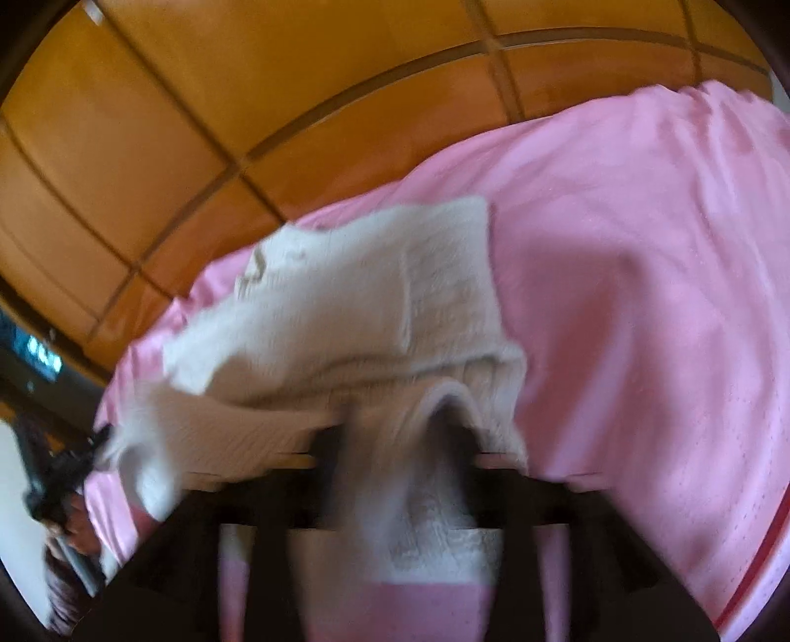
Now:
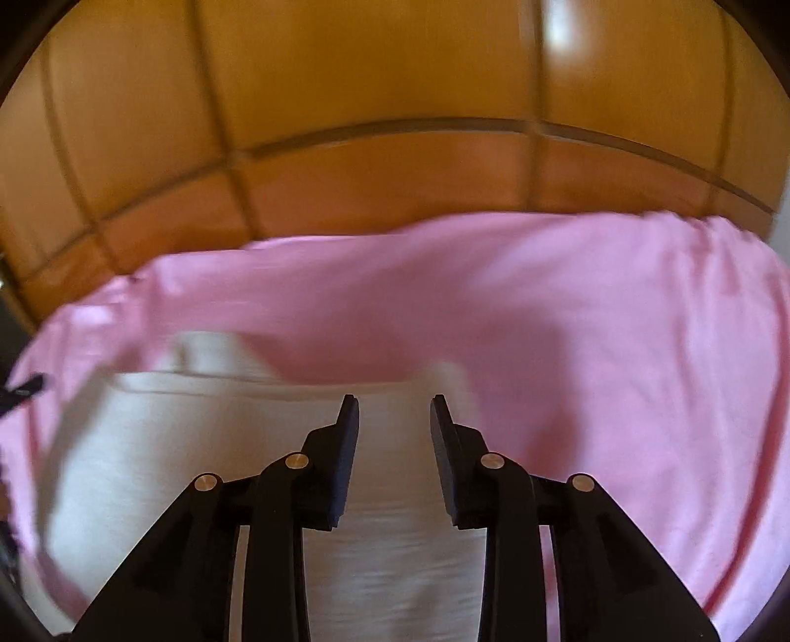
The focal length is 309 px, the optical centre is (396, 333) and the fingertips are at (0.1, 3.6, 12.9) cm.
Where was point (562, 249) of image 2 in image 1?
[556, 143]
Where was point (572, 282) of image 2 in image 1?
[572, 170]
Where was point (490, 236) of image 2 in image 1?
[485, 152]
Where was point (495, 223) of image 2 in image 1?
[489, 140]
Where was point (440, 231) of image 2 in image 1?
[439, 162]
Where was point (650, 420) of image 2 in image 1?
[683, 281]
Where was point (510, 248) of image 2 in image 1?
[505, 157]
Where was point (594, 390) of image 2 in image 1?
[617, 262]
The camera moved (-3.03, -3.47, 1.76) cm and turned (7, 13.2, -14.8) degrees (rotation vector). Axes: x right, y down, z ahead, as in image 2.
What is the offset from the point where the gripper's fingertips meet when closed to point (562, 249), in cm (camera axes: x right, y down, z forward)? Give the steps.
Same point in image 1: (556, 143)
Lens distortion: too large to triangulate
Depth: about 28.0 cm
Right of the camera: about 17.2 cm
Down from the camera: about -8.7 cm
Offset = (right, down, depth) - fingertips = (17.2, -8.7, 28.0) - (0.1, 3.6, 12.9) = (17.1, -12.3, 15.1) cm
If I closed now, would that point be between the fingertips? no
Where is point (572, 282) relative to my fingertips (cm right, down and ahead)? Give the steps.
Same point in image 1: (572, 170)
Lens distortion: too large to triangulate
Depth: about 25.8 cm
Right of the camera: about 16.8 cm
Down from the camera: about -4.8 cm
Offset = (right, down, depth) - fingertips = (16.8, -4.8, 25.8) - (0.1, 3.6, 12.9) = (16.7, -8.4, 12.9) cm
If I closed now, would that point be between the fingertips? no
